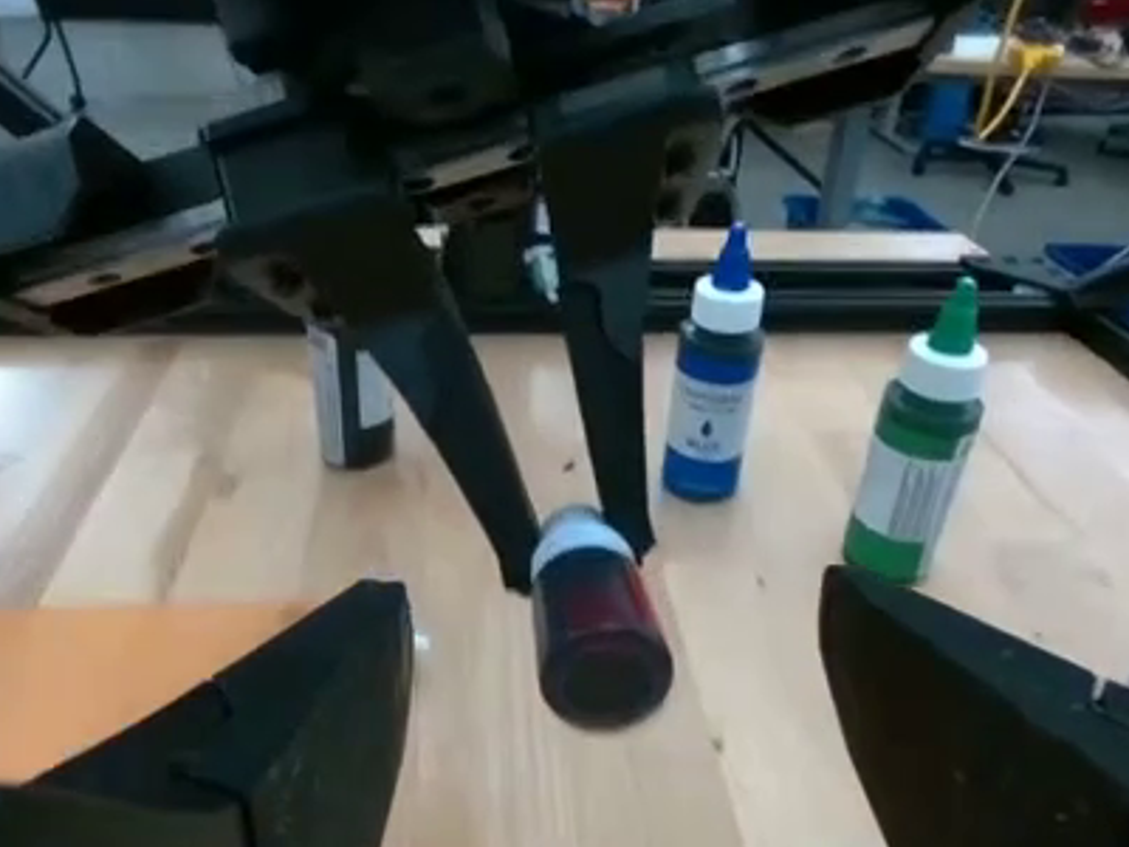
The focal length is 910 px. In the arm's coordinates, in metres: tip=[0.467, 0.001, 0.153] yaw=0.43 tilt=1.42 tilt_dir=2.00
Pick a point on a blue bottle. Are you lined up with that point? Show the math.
Blue bottle: at (718, 337)
Where the gripper would land if it went straight down: below the image
Offset right in the image: about 0.061 m
Offset up in the image: about 0.244 m
Image right, in the arm's axes = (cos(yaw), sin(yaw)) = (cos(0.43), sin(0.43)) = (0.909, 0.417)
Image up, in the arm's axes = (-sin(yaw), cos(yaw)) = (-0.417, 0.909)
Move = offset right * image right + offset up * image up = 0.061 * (0.909, 0.417) + 0.244 * (-0.417, 0.909) = (-0.046, 0.247) m
New position = tip + move = (0.467, 0.001) + (-0.046, 0.247) = (0.421, 0.248) m
Length of the move = sqrt((-0.046)^2 + 0.247^2) = 0.251 m
Lined up (within 0.02 m)? 0.251 >= 0.02, so no
